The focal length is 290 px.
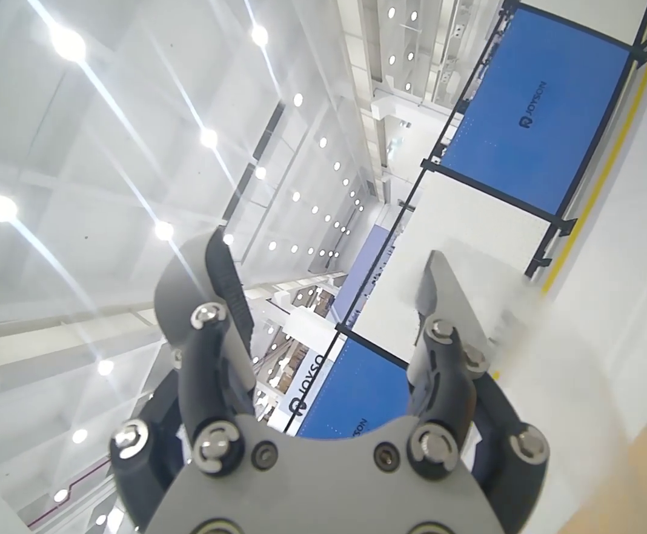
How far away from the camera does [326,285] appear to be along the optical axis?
585.32 inches

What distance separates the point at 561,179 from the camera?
1.973 m

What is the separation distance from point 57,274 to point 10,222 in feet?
5.565

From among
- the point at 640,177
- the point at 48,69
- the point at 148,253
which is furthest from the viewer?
the point at 148,253

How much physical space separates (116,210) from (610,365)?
916.1cm

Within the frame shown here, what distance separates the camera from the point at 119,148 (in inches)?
255.70

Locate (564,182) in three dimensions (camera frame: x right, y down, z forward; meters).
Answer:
(1.735, -0.605, 1.970)

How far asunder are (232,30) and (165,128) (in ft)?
10.083

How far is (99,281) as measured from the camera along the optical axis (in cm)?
788.6

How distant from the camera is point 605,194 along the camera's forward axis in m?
1.719

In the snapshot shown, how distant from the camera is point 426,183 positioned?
2186mm

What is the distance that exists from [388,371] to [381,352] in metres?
0.158

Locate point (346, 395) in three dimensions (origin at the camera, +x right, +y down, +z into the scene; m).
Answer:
(0.186, 1.017, 2.327)

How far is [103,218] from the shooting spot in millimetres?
7108

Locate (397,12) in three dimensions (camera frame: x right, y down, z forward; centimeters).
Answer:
(261.5, -905.3, 946.4)

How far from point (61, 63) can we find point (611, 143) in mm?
8079

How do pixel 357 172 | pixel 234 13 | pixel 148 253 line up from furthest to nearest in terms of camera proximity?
1. pixel 357 172
2. pixel 148 253
3. pixel 234 13

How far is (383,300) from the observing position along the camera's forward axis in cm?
226.2

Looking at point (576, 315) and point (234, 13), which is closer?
point (576, 315)

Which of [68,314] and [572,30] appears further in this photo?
[68,314]

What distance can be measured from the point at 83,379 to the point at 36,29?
8.392 metres

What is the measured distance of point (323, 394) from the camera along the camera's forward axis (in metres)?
2.362

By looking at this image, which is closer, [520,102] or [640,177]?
[640,177]
